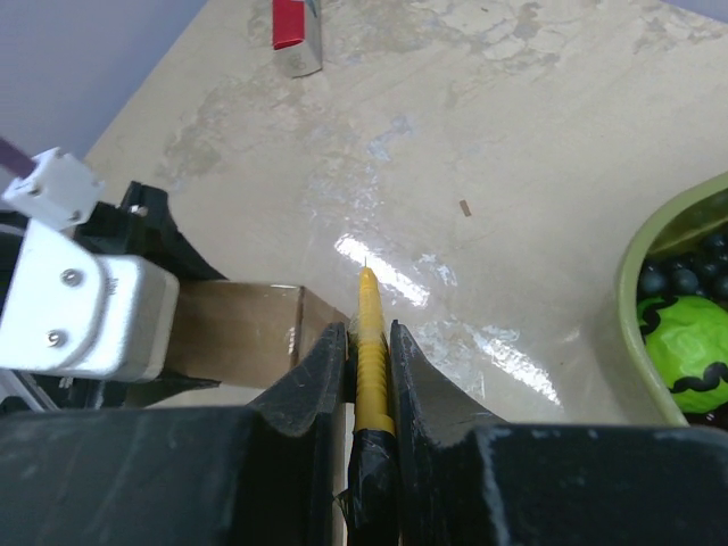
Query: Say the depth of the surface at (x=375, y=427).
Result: 9.6 centimetres
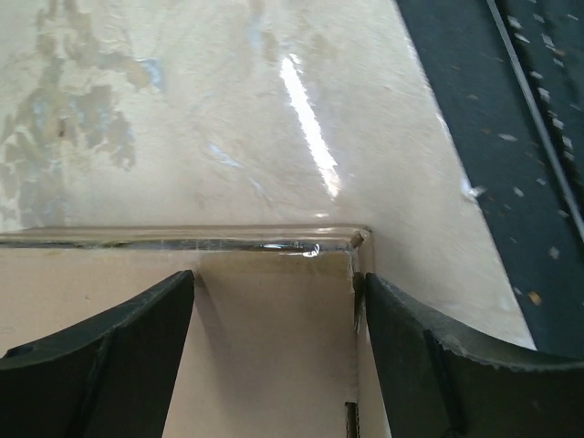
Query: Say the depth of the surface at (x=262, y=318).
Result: 14.5 centimetres
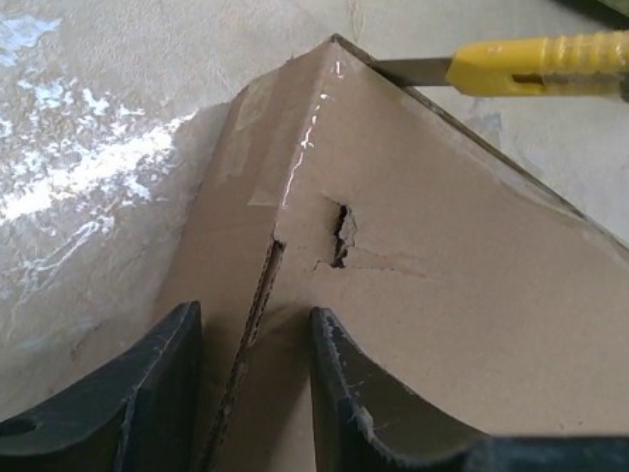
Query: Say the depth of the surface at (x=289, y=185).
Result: 14.6 centimetres
